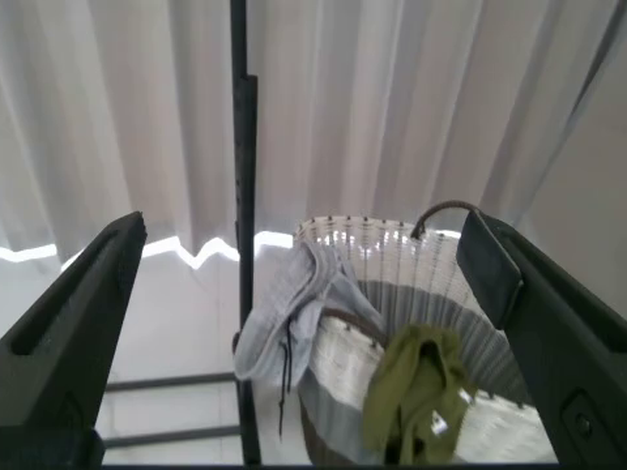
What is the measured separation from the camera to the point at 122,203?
4.255 feet

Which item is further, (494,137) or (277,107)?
(494,137)

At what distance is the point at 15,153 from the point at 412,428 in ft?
4.106

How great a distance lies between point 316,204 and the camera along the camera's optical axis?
1457 mm

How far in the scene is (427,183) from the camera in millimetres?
1481

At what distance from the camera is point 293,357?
631 millimetres

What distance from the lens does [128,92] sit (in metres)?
1.112

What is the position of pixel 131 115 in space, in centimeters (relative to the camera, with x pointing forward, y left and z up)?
(115.0, 51.6, 33.8)

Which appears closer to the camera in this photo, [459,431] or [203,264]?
[459,431]

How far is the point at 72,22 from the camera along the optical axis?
0.991 metres

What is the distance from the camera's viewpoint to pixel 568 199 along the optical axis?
126.9 centimetres

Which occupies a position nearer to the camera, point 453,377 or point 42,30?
point 453,377

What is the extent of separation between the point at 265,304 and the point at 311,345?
0.296ft

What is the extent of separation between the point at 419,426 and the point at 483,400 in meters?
0.084

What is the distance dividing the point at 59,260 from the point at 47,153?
1.153ft

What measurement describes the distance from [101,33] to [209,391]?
0.931 meters

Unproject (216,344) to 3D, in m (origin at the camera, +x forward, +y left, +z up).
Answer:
(1.123, 0.265, -0.294)

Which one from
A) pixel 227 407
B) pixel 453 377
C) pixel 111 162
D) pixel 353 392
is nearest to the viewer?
pixel 453 377

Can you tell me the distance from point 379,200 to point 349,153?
0.205 meters

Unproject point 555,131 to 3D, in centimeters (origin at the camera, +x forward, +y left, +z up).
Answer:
(148.4, -79.5, 34.4)

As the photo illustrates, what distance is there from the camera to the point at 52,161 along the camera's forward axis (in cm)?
116.9

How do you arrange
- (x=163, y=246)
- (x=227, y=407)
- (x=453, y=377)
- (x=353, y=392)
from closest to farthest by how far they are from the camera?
(x=453, y=377), (x=353, y=392), (x=227, y=407), (x=163, y=246)

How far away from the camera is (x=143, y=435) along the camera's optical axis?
2.893 ft
